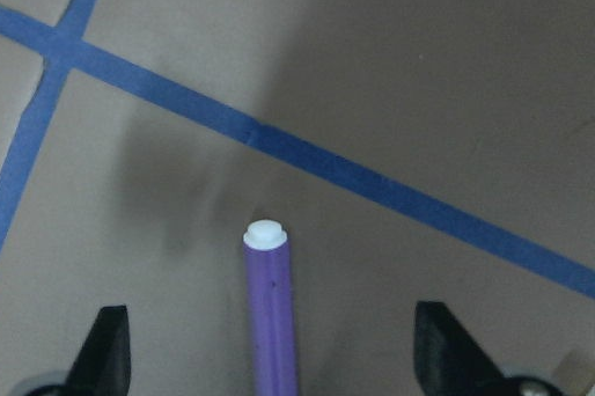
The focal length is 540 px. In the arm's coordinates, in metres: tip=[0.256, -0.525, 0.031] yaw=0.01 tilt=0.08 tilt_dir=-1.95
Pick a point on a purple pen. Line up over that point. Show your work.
Purple pen: pixel (266, 246)
Spot straight below the gripper: (266, 283)
Offset right in the image ≈ 0.000 m
Offset up in the image ≈ 0.014 m
Image right, in the arm's axes = (cos(yaw), sin(yaw)) = (cos(0.01), sin(0.01)) = (1.000, 0.010)
Image up, in the arm's axes = (-sin(yaw), cos(yaw)) = (-0.010, 1.000)
Move = offset right × image right + offset up × image up = 0.000 × (1.000, 0.010) + 0.014 × (-0.010, 1.000) = (0.000, 0.014) m
Target = tip + move = (0.256, -0.525) + (0.000, 0.014) = (0.256, -0.511) m
Distance to move = √(0.000² + 0.014²) = 0.014 m
Lined up before moving (within 0.02 m)? 0.014 < 0.02, so yes
